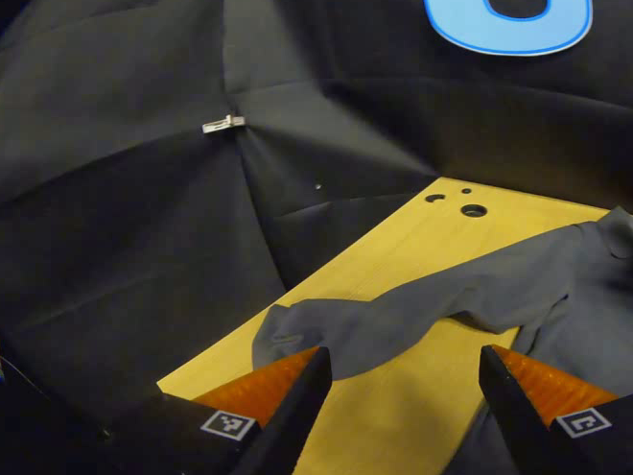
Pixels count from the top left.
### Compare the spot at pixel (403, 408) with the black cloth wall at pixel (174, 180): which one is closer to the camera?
spot at pixel (403, 408)

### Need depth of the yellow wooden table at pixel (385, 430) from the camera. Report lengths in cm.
22.2

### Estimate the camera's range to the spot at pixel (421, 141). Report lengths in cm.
62.1

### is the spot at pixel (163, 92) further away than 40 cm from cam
Yes.

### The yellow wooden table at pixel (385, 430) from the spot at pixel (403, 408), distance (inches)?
1.2

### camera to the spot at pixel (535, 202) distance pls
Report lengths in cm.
48.8

